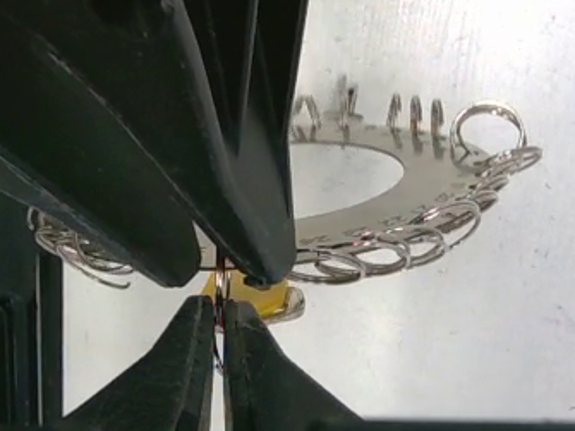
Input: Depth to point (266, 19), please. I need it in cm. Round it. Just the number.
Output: 13
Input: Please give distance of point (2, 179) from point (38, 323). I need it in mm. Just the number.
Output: 339
